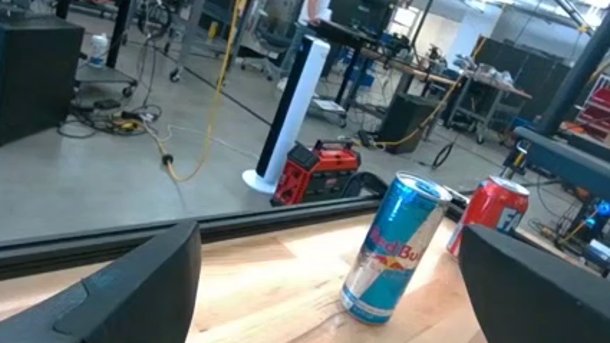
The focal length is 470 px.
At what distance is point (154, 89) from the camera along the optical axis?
3.57 m

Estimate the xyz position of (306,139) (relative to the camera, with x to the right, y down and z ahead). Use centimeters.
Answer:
(0.8, -25.7, 377.9)

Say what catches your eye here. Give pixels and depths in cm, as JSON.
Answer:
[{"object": "blue can", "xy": [392, 248], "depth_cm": 39.6}]

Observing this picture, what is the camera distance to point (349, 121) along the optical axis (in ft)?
15.87

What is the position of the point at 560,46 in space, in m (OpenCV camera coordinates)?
(2.522, -1.236, 4.626)

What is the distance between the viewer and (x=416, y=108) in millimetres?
4505

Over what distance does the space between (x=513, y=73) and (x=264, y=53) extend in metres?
2.57

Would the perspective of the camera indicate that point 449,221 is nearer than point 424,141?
Yes

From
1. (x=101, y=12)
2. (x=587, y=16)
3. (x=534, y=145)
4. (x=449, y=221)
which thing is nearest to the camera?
(x=449, y=221)

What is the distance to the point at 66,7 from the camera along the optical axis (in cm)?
290.9

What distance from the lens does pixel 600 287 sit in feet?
0.25

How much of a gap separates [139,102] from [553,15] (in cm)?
399.2

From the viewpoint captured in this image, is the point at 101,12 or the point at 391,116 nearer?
the point at 101,12

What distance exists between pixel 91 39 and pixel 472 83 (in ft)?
12.00

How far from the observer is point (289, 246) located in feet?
1.63

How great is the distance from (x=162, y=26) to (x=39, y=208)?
7.258ft

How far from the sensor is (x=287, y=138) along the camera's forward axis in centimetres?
263.0

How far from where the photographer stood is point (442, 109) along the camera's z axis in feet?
16.21
